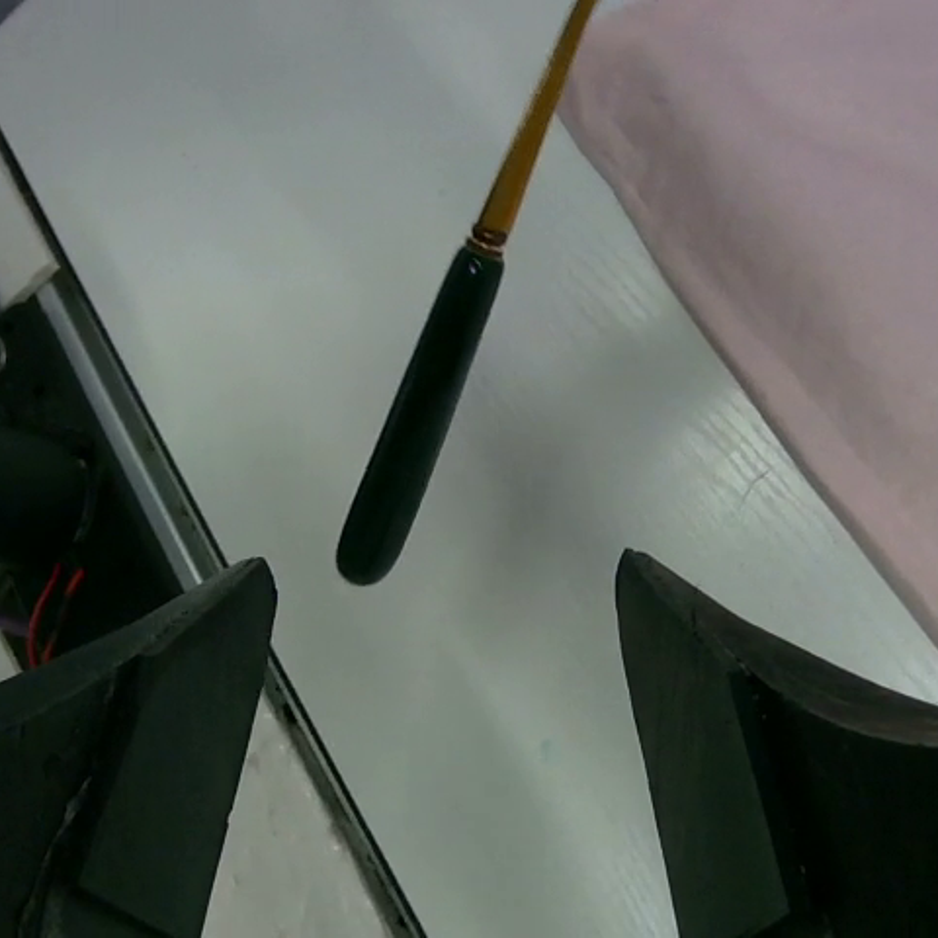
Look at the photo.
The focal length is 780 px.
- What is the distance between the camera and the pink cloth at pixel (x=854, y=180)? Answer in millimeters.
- That's 254 millimeters.
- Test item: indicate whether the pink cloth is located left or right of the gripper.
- Going by the photo, right.
